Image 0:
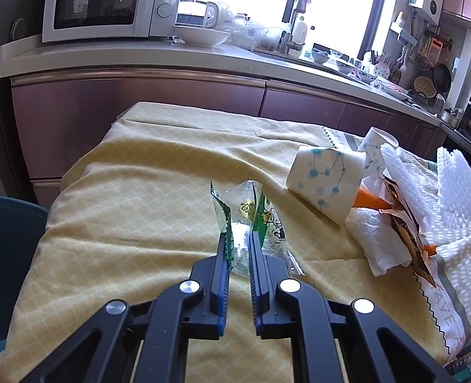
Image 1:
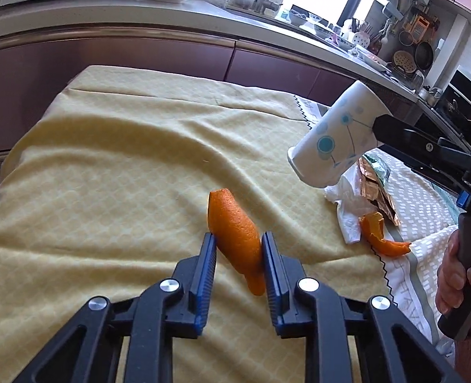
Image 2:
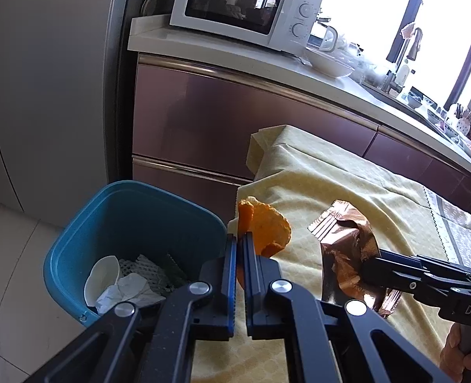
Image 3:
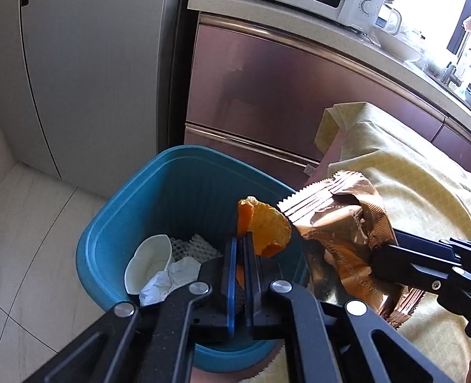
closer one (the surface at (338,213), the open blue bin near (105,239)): The surface at (338,213)
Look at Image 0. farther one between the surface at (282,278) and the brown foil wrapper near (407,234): The brown foil wrapper near (407,234)
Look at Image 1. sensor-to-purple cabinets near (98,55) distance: 41 centimeters
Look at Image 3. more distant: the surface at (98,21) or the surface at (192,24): The surface at (192,24)
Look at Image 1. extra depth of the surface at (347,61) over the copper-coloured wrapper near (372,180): 47 centimeters
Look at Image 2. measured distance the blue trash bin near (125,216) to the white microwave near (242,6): 67 centimeters
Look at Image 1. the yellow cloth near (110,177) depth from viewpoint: 19 centimeters
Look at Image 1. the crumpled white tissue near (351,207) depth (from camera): 24 centimeters
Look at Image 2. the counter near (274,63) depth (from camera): 54 centimeters
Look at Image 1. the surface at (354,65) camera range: 75 centimeters
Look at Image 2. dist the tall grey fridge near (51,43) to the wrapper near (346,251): 68 centimeters
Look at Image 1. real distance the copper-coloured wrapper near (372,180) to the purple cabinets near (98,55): 57 centimeters
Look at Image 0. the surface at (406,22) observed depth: 108 centimeters
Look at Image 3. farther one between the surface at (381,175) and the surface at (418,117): The surface at (418,117)
